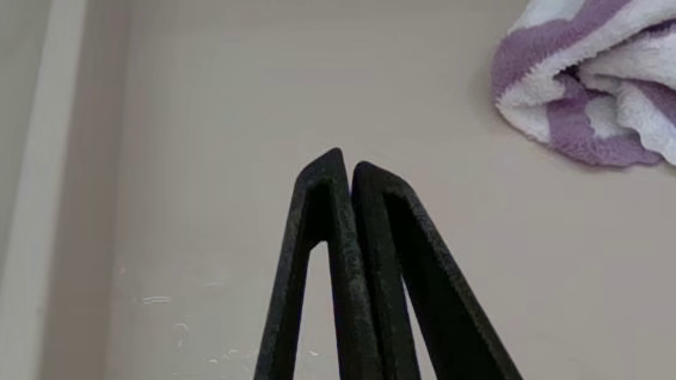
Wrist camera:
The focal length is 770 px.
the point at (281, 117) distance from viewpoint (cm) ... 32.2
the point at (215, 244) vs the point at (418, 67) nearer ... point at (215, 244)
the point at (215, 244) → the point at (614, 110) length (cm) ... 17.1
